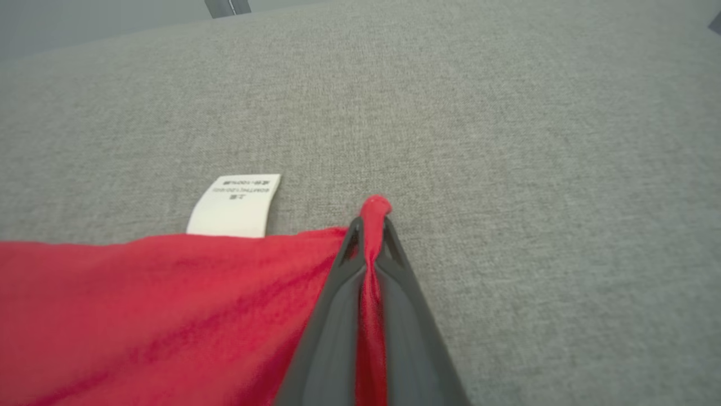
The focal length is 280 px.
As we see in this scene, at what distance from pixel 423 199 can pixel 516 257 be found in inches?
1.43

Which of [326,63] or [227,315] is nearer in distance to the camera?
[227,315]

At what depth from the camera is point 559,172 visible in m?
0.11

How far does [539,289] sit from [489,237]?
0.85 inches

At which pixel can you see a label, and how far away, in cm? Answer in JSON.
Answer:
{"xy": [236, 204], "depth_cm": 10.3}

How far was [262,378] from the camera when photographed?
0.07 m

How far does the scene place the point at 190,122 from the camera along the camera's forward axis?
0.14 meters

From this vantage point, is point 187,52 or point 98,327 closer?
point 98,327

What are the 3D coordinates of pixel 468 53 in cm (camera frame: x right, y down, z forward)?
(6.2, -8.5, 15.8)

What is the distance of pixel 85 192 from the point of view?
11.7 centimetres

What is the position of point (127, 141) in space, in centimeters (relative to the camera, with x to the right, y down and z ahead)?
(-11.4, -3.0, 13.3)

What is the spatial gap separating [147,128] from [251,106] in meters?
0.05

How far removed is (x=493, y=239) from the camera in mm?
95

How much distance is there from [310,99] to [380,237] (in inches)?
3.53

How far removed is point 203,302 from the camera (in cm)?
8.4

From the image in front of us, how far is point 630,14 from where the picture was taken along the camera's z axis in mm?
184

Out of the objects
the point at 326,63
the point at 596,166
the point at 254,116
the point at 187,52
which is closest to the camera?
the point at 596,166

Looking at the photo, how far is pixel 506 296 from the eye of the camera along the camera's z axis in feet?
0.28
